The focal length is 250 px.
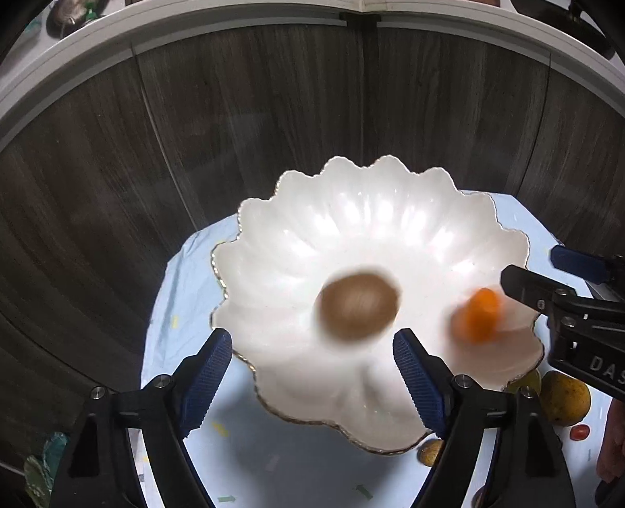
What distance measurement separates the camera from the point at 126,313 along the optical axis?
0.341 meters

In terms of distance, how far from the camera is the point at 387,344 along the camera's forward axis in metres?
0.190

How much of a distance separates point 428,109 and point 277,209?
1.273ft

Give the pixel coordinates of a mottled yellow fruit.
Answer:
(565, 399)

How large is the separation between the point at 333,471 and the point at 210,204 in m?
0.393

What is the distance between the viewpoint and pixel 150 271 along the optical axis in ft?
1.149

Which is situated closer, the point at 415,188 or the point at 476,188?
the point at 415,188

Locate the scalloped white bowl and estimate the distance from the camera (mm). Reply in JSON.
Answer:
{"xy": [380, 217], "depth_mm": 275}

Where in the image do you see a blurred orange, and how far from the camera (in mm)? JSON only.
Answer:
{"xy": [476, 314], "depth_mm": 165}

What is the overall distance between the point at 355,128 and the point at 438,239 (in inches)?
15.48

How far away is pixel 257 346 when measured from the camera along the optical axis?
15.8 cm

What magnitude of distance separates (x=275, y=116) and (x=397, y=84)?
0.874ft

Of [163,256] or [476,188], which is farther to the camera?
[476,188]

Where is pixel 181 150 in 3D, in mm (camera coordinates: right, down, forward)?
(-186, -151, 297)

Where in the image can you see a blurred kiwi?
(358, 306)

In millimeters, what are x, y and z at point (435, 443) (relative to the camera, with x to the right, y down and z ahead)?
(88, 133, 121)

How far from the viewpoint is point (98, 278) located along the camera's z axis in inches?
10.93

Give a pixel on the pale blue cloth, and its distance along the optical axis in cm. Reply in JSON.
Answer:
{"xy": [275, 475], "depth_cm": 12.3}

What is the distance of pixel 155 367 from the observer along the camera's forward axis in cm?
17.6

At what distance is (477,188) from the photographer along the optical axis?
1.337 ft

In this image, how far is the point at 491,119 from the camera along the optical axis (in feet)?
0.991

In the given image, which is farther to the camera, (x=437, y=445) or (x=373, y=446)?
(x=437, y=445)
